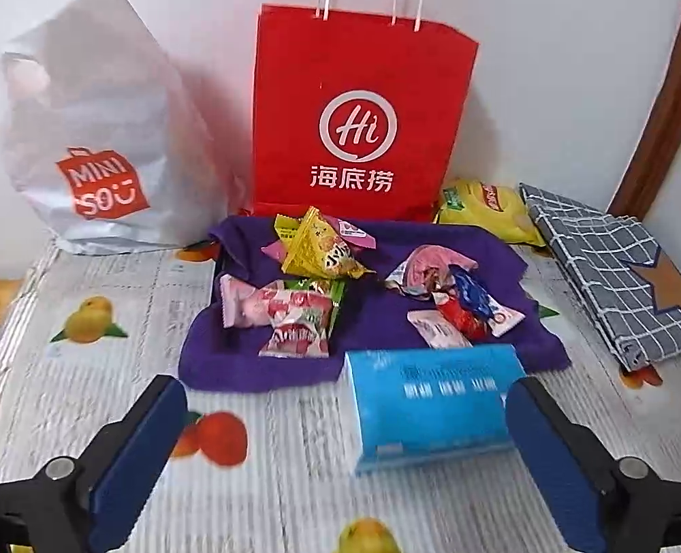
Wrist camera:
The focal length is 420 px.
Q1. How much distance separates the camera from the purple towel @ <259, 364>?
A1. 33.9 centimetres

Q2. Let me check the distance from the purple towel @ <259, 364> to point <556, 103>.
A2. 56.8 centimetres

Q3. Which would the camera see as farther away: point <436, 462> or the counter @ <231, 534>?
A3. Point <436, 462>

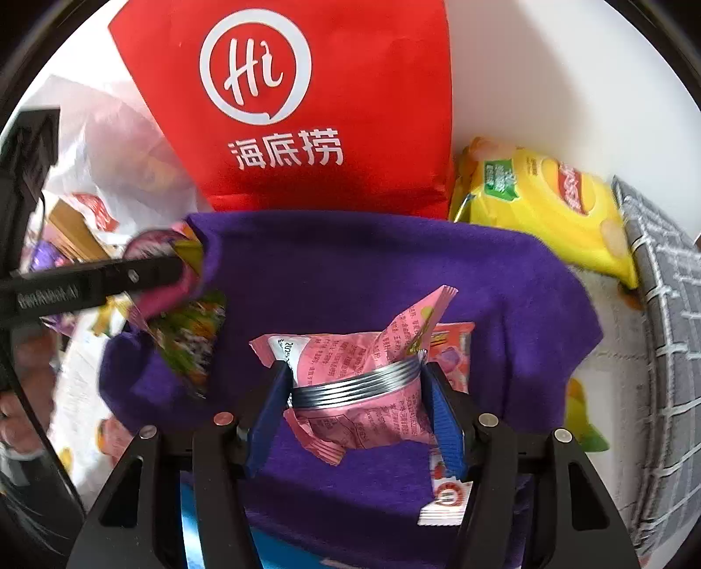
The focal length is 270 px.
Q4. How much distance separates the camera from point <125, 253>?
A4. 12.1 centimetres

Q5. Let me check the distance from the red paper bag @ <306, 109> to the pale pink packet @ <364, 381>.
A5. 14.8 centimetres

Q6. Which would the camera see as farther away: the red paper bag @ <306, 109> or the pale pink packet @ <364, 381>?
A6. The red paper bag

